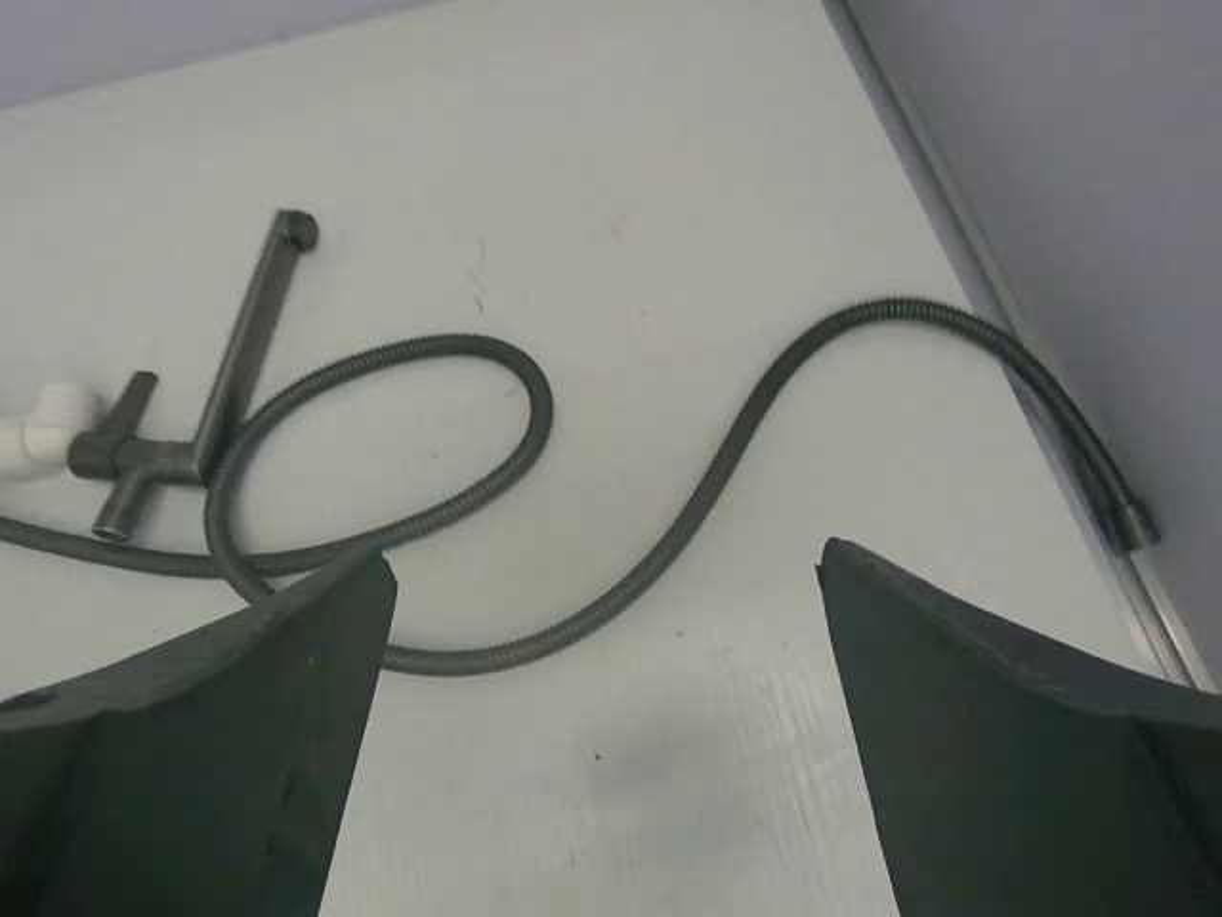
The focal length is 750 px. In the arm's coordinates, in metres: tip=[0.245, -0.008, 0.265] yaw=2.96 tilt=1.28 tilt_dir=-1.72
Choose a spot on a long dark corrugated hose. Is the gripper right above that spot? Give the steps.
Long dark corrugated hose: at (1131, 524)
Where the gripper would land: (656, 689)
Gap right in the image: about 0.255 m
Gap up in the image: about 0.082 m
Image right, in the arm's axes = (cos(yaw), sin(yaw)) = (cos(2.96), sin(2.96)) = (-0.984, 0.181)
Image up, in the arm's axes = (-sin(yaw), cos(yaw)) = (-0.181, -0.984)
Move = gap right * image right + gap up * image up = 0.255 * (-0.984, 0.181) + 0.082 * (-0.181, -0.984) = (-0.266, -0.035) m
Target = tip + move = (0.245, -0.008) + (-0.266, -0.035) = (-0.021, -0.043) m
Length of the move = sqrt((-0.266)^2 + (-0.035)^2) = 0.268 m
Lined up (within 0.02 m)? 0.268 >= 0.02, so no
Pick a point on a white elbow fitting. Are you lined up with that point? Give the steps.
White elbow fitting: at (35, 438)
Where the gripper would land: (656, 689)
Gap right in the image: about -0.357 m
Gap up in the image: about 0.138 m
Image right, in the arm's axes = (cos(yaw), sin(yaw)) = (cos(2.96), sin(2.96)) = (-0.984, 0.181)
Image up, in the arm's axes = (-sin(yaw), cos(yaw)) = (-0.181, -0.984)
Move = gap right * image right + gap up * image up = -0.357 * (-0.984, 0.181) + 0.138 * (-0.181, -0.984) = (0.326, -0.200) m
Target = tip + move = (0.245, -0.008) + (0.326, -0.200) = (0.571, -0.208) m
Length of the move = sqrt(0.326^2 + (-0.200)^2) = 0.382 m
Lined up (within 0.02 m)? 0.382 >= 0.02, so no
